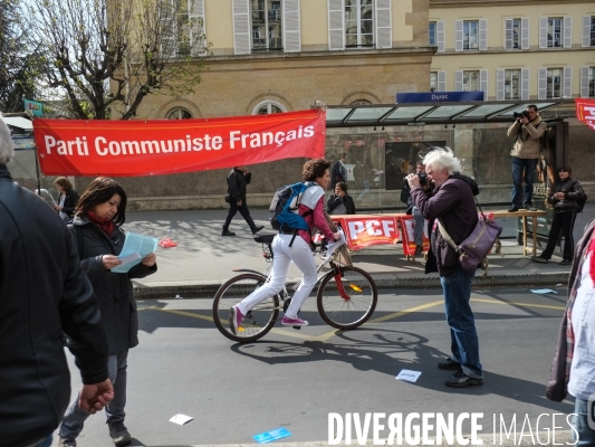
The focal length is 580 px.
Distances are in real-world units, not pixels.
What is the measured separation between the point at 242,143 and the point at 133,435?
4.71 m

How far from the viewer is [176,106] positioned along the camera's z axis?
23061 millimetres

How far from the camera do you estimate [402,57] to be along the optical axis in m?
23.0

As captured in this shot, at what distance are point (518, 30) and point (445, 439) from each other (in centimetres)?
4501

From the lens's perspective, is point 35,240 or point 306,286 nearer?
point 35,240

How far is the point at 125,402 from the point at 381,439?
70.2 inches

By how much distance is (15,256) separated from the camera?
1.81 meters

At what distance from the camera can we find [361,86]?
23.1 m

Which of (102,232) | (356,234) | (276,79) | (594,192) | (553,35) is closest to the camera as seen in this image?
(102,232)

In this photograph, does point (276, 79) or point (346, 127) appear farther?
point (276, 79)

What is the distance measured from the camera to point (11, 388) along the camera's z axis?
1781 mm

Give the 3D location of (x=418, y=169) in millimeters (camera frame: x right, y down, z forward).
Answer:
(2174, -977, 10478)

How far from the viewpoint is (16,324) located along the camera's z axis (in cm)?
181

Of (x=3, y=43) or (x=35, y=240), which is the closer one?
(x=35, y=240)

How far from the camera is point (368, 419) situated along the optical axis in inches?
160

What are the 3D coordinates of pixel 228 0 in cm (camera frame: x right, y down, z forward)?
(-275, -883, 2285)

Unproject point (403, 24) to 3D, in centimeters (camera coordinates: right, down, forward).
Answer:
(420, -790, 2301)

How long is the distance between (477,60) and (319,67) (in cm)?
2483

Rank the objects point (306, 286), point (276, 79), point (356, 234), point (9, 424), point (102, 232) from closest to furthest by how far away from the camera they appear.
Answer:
1. point (9, 424)
2. point (102, 232)
3. point (306, 286)
4. point (356, 234)
5. point (276, 79)

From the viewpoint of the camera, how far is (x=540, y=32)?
42.8 metres

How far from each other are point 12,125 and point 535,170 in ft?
27.7

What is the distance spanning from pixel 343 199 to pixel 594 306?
7883mm

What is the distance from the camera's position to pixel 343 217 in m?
9.61
